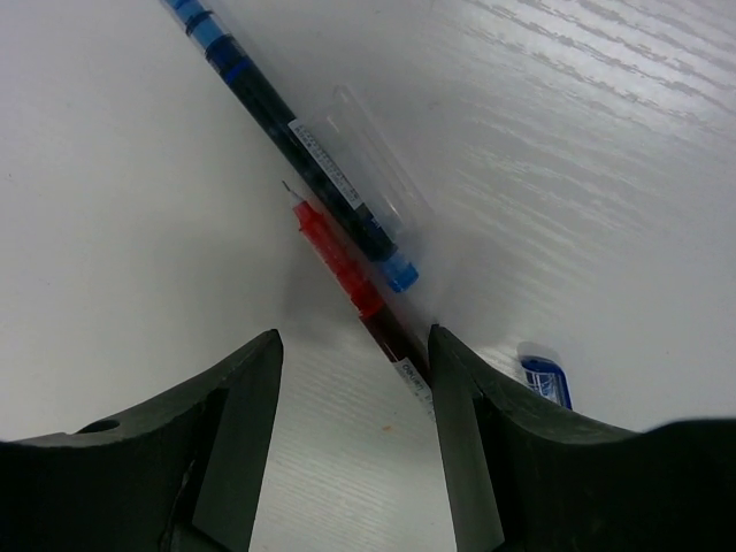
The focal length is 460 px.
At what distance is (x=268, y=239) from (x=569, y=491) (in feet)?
0.381

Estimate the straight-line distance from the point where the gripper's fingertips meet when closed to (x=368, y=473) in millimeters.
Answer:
64

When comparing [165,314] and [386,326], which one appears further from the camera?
[165,314]

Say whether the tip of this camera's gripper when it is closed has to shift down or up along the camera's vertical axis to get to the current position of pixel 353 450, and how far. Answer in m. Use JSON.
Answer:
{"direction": "down", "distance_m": 0.046}

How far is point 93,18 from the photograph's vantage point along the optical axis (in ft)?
0.420

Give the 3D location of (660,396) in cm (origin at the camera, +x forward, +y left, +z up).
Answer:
(14.4, -9.3, -3.8)

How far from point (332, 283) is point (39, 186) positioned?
10.5cm

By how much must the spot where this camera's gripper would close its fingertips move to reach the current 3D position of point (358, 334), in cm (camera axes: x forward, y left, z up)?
(0.5, -0.1, 0.1)

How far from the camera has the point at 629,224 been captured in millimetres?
126

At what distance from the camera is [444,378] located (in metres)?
0.116

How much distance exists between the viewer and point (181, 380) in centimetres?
17.5

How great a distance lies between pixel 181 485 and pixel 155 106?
0.112 m

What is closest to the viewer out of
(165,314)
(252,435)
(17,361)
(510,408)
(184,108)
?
(510,408)

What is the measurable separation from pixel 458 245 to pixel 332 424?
0.276 ft

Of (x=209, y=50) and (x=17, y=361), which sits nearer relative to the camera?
(x=209, y=50)

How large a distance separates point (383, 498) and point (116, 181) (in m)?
0.153

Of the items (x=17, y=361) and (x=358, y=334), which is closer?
(x=358, y=334)

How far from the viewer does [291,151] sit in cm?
12.6

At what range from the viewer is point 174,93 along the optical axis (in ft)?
0.434

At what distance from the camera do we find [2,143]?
14.8 centimetres

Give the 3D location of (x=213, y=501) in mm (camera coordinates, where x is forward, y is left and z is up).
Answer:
(83, 29, -41)

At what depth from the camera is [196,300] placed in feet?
0.523

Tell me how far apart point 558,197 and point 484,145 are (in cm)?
2.5

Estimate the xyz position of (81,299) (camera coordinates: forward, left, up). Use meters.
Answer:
(0.168, 0.108, -0.008)

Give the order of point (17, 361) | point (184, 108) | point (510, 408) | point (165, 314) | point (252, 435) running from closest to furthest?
1. point (510, 408)
2. point (252, 435)
3. point (184, 108)
4. point (165, 314)
5. point (17, 361)

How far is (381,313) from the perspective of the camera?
0.141 metres

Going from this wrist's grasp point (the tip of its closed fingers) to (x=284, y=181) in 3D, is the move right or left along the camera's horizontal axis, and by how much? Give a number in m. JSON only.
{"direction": "left", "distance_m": 0.021}
